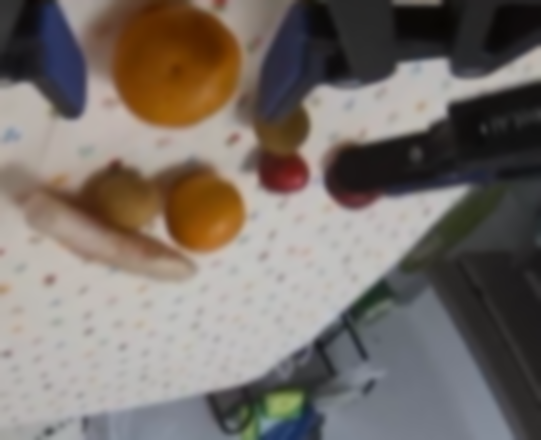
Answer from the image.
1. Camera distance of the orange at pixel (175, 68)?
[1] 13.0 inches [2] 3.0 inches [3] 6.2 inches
3
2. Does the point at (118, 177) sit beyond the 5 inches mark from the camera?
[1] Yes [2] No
1
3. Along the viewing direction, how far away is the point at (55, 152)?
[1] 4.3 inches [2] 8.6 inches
2
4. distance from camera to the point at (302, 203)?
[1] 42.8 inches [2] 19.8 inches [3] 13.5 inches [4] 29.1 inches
3
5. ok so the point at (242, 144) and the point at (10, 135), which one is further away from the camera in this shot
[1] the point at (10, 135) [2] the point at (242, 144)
2
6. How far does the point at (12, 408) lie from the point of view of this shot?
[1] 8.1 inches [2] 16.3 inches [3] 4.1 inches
2
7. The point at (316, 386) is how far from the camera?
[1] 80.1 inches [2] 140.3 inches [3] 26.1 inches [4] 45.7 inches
1
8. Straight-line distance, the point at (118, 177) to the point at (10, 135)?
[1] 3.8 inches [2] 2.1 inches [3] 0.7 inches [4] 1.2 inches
2
